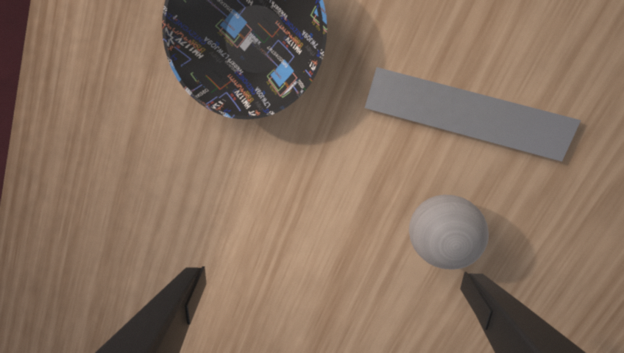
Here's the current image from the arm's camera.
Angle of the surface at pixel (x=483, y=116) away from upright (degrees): 90°
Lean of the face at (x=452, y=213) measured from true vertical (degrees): 41°
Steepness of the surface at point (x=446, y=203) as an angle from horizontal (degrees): 70°
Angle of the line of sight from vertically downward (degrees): 16°
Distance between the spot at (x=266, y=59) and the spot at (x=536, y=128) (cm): 19.5 cm
